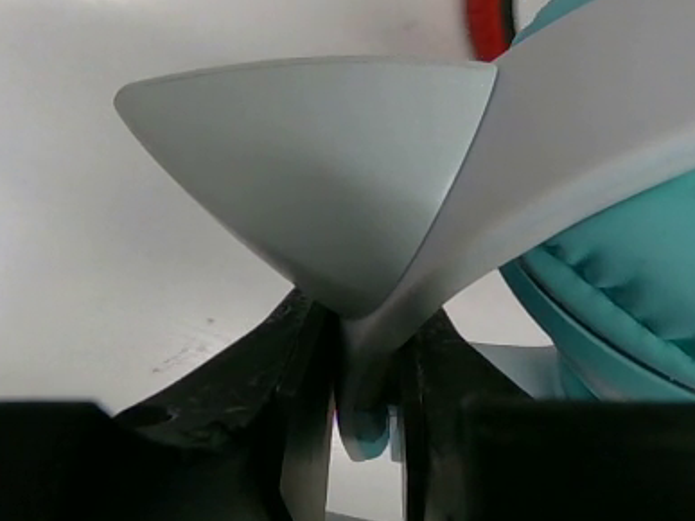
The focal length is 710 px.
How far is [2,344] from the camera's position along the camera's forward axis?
0.338m

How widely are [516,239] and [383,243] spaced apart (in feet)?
0.069

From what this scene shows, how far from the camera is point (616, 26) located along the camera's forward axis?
0.078 metres

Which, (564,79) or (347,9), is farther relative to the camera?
(347,9)

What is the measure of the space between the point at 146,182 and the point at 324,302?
246 millimetres

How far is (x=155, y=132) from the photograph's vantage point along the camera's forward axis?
104mm

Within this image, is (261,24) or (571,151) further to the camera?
(261,24)

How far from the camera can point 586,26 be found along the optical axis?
0.267 ft

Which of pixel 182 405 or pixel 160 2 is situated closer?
pixel 182 405

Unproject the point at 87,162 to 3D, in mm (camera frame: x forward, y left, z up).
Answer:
(323, 117, 44)

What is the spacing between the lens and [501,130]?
3.41 inches

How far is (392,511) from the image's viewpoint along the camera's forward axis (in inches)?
18.39

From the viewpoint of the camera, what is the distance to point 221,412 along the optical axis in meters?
0.079

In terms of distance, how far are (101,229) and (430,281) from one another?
27.2 cm

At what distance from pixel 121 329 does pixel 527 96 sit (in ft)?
1.006

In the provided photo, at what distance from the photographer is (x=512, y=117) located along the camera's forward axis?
86 mm

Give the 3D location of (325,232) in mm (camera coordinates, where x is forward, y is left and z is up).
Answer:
(101, 3, 4)
